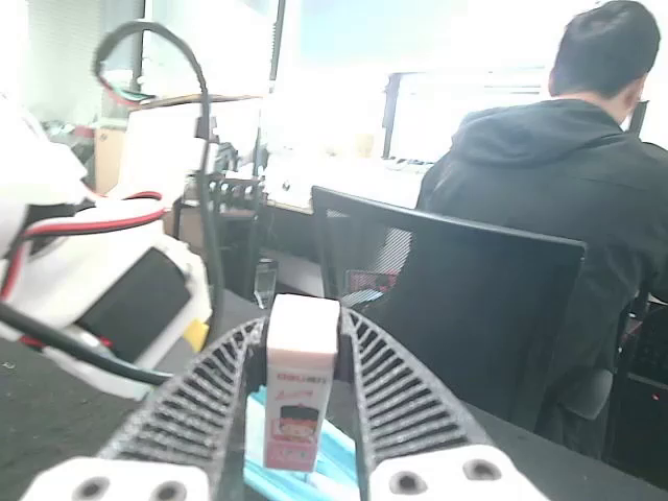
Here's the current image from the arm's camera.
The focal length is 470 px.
The camera depth at point column 142, row 58 is 2.8 m.
Seen from the camera, of the small pink-and-white block eraser at column 300, row 402 and point column 476, row 98 the further one is point column 476, row 98.
From the look of it, point column 245, row 44 is 3.0 m from the camera.
Point column 529, row 288 lies at roughly 0.7 m from the camera.
The depth of point column 313, row 99 is 2.8 m.
